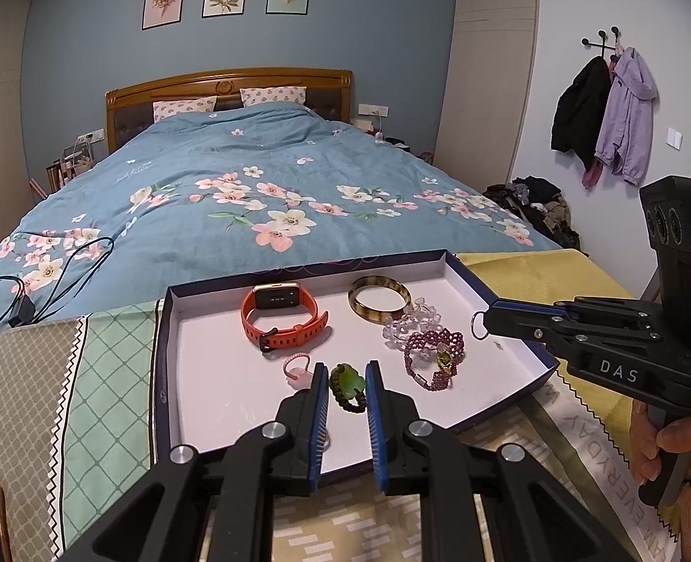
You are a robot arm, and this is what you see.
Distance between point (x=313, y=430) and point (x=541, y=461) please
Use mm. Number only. 197
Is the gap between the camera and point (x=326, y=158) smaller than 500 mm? no
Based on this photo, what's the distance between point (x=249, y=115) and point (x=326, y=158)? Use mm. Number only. 865
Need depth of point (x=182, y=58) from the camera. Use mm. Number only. 1454
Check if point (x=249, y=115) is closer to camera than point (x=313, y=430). no
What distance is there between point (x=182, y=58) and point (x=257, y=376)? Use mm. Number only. 2307
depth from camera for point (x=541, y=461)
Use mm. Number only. 162
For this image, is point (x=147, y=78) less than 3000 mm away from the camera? yes
